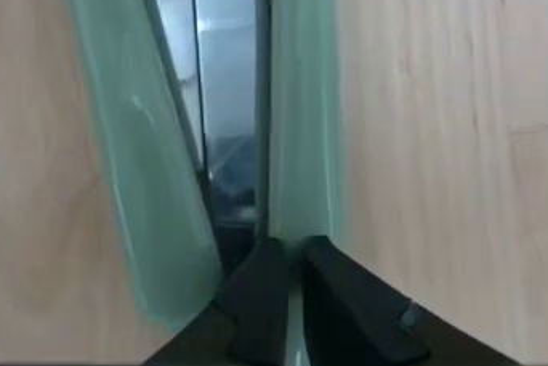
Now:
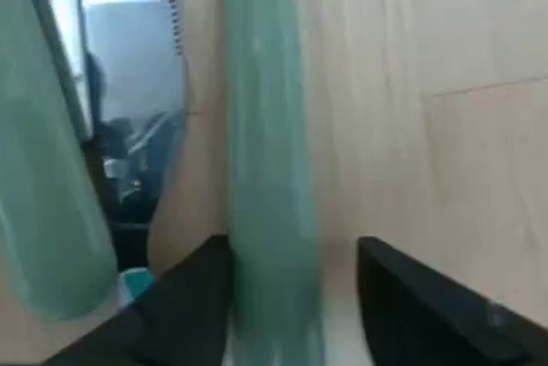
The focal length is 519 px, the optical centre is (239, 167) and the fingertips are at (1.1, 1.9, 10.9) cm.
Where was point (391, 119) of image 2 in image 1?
[478, 153]
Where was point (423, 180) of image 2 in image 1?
[508, 213]
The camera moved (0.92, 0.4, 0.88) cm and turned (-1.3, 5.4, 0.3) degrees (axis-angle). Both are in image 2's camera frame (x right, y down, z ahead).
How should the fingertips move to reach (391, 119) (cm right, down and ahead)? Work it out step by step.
Match in image 1: (478, 153)
Lens distortion: small
Corrected for the turn = (478, 153) rotated by (1.3, -5.4, -0.3) degrees = (421, 141)
Shift in x = 421 − 391 = 30 px
Pixels from centre = 421 − 239 = 182 px
Depth = (focal length × move right − pixels from centre × move ahead) ÷ shift = (519 × 0.92 − 182 × 0.88) ÷ 30 = (477.48 − 160.16) ÷ 30 = 317.32 ÷ 30 = 10.6 cm
Right of the camera = (x − centre x) × depth ÷ focal length = (391 − 239) × 10.6 ÷ 519 = 3.1 cm
Down from the camera = (y − centre y) × depth ÷ focal length = (119 − 167) × 10.6 ÷ 519 = -1.0 cm
Offset = (right, down, depth) − fingertips = (3.1, -1.0, 10.6) − (1.1, 1.9, 10.9) = (2.0, -2.9, -0.3) cm
Between the fingers? no
